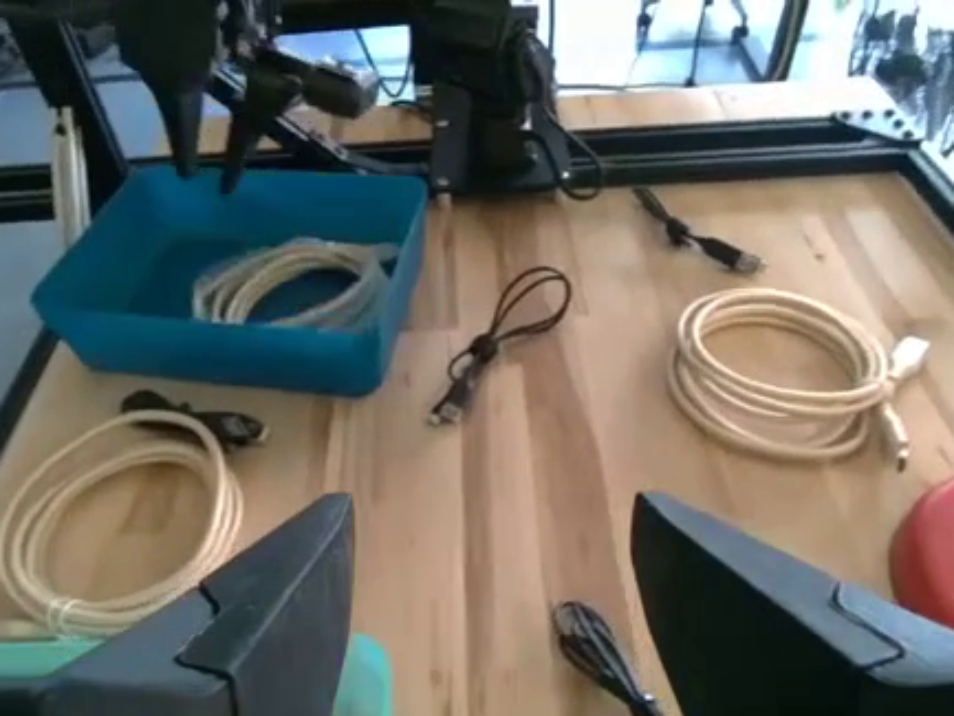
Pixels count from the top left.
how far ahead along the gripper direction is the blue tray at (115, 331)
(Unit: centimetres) 36.7 centimetres
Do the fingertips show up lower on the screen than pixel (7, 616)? no
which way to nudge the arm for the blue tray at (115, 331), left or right left
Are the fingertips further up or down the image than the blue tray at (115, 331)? down
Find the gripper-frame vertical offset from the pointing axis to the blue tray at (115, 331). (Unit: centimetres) down by 7.1 centimetres
